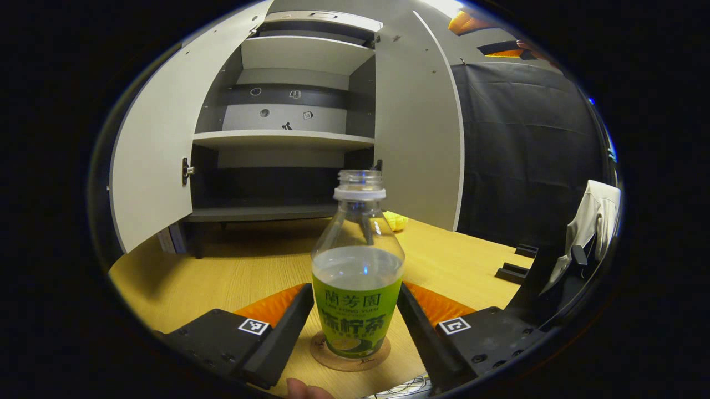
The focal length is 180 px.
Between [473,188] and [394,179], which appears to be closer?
[394,179]

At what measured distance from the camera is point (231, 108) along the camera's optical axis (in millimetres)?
124

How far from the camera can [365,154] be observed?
0.139 metres

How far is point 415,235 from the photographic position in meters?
0.168

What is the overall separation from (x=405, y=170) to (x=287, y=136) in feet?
0.240

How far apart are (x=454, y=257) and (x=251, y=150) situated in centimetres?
20.9

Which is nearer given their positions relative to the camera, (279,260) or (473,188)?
(279,260)

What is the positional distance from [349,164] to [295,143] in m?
0.062

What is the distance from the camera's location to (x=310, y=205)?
0.416 ft

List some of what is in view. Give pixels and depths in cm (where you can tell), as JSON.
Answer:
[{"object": "coaster", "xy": [350, 364]}, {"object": "bench", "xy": [221, 265], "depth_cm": 8.4}, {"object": "bottle", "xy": [358, 265]}]

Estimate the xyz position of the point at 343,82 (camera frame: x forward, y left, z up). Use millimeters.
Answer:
(169, 12, 165)

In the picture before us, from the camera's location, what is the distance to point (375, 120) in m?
0.119

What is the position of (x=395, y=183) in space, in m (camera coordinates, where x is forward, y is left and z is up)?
(0.105, -0.025, 0.014)

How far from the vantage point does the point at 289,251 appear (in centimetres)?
12.1

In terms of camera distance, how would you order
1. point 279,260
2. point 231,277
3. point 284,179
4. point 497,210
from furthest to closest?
1. point 497,210
2. point 284,179
3. point 279,260
4. point 231,277

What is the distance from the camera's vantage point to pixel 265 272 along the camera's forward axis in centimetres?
8.9

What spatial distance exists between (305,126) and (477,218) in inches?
12.14

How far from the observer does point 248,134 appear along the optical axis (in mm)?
83
